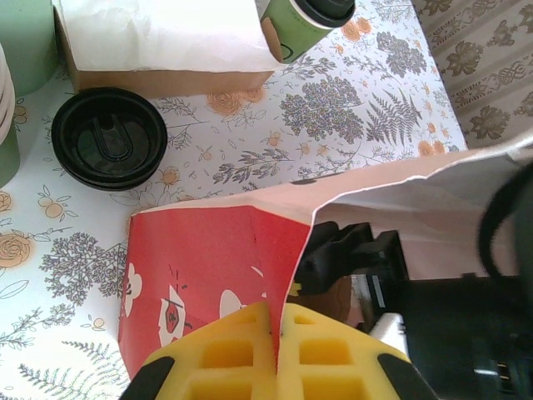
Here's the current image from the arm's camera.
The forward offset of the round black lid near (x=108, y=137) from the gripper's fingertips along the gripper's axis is 215 millimeters.
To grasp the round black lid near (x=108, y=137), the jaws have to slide left.
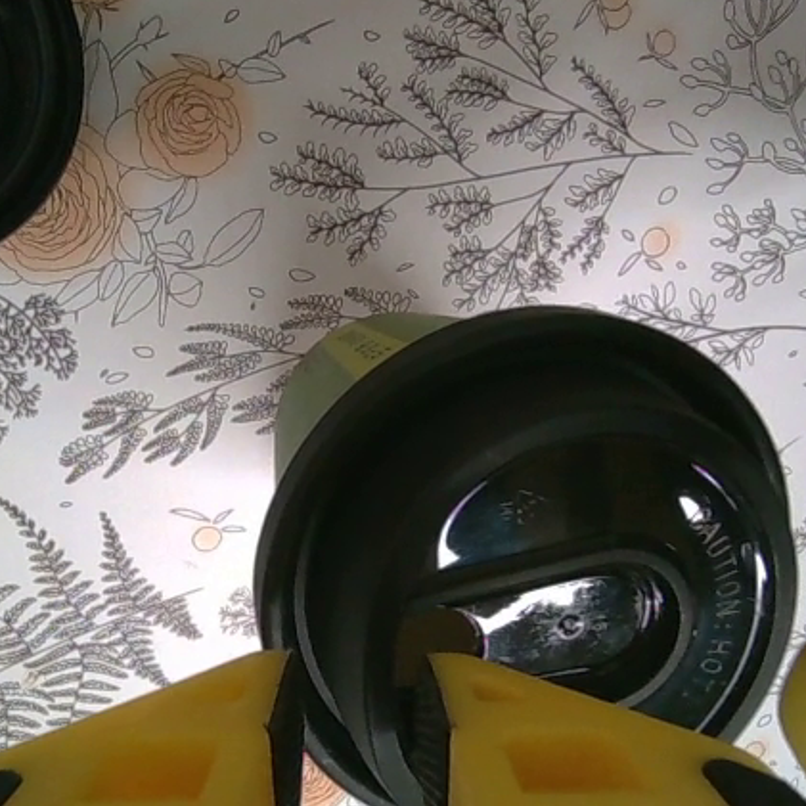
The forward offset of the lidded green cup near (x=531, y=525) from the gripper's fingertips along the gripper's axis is 19 millimeters.
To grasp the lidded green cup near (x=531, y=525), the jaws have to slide right.
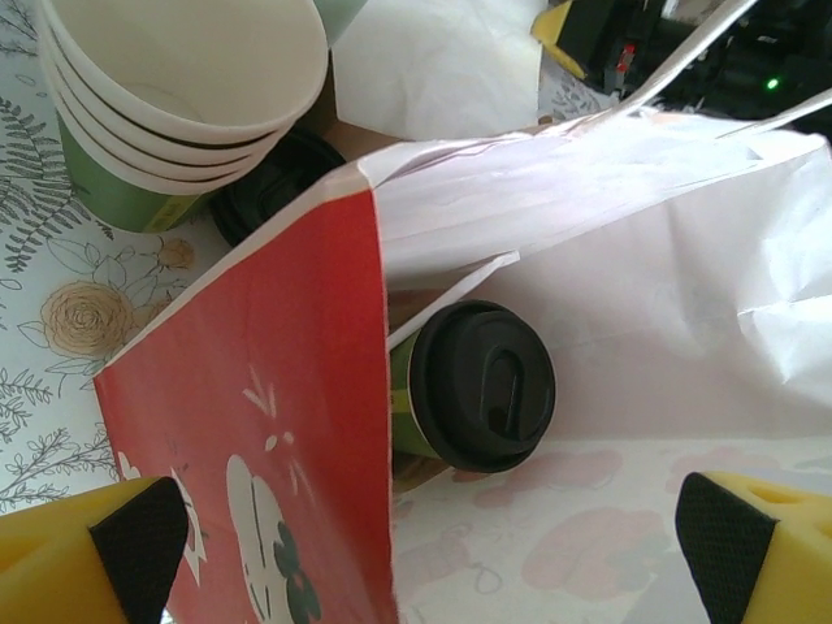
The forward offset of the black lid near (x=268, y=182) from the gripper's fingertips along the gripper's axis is 249 millimeters.
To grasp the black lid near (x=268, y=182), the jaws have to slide left.
